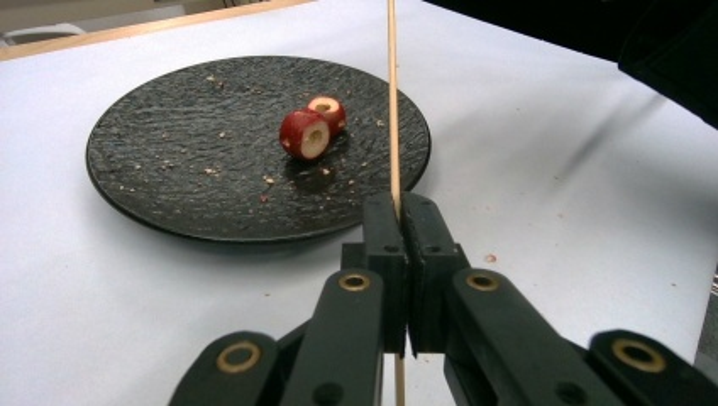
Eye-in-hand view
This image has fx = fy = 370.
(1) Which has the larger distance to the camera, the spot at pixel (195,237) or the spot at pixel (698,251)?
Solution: spot at pixel (698,251)
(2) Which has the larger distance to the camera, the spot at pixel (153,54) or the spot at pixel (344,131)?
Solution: spot at pixel (153,54)
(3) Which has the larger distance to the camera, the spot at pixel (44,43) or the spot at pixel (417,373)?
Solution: spot at pixel (44,43)
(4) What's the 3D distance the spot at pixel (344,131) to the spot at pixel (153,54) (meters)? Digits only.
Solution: 0.223
